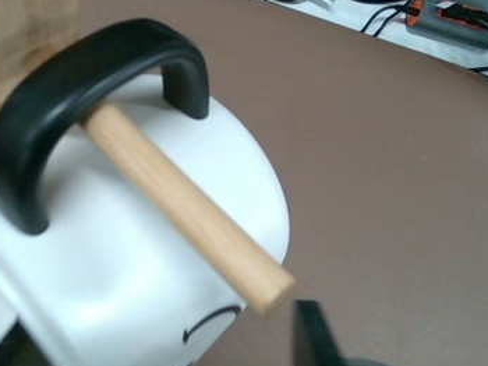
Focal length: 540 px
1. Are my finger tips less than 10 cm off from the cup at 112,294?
yes
